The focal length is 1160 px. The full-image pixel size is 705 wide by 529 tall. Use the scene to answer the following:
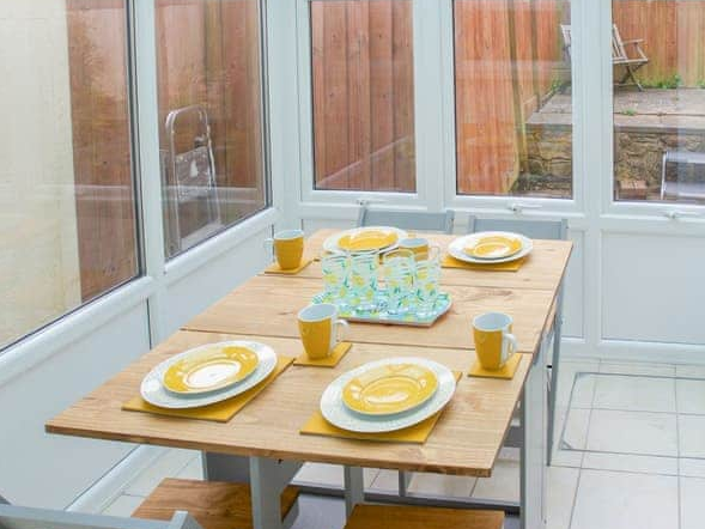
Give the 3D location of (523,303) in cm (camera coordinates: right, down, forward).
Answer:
(46, 11, 314)

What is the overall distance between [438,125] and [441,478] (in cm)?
170

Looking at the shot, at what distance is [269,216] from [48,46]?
68.2 inches

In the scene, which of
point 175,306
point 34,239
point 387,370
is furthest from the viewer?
point 175,306

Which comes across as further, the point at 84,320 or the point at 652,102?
the point at 652,102

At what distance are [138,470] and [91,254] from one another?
783 mm

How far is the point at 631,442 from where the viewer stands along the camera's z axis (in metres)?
4.13

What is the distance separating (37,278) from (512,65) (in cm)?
236

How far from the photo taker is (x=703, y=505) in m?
3.63

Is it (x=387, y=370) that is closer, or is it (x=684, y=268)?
(x=387, y=370)

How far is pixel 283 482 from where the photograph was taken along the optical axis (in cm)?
262

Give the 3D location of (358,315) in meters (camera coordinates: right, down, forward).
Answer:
(0.02, 0.13, 3.03)

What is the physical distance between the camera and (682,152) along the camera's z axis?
4812mm

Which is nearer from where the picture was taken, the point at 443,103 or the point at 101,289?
the point at 101,289

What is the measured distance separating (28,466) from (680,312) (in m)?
2.79

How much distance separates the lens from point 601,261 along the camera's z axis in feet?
16.1

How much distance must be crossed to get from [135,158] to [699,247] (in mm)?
2340

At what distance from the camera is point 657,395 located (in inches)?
179

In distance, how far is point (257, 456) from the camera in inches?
91.1

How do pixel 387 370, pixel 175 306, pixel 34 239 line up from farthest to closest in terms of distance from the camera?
1. pixel 175 306
2. pixel 34 239
3. pixel 387 370

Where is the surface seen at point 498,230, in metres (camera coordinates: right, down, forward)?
(0.50, -0.12, 3.97)

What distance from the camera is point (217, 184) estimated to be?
470 cm

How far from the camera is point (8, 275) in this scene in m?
3.34
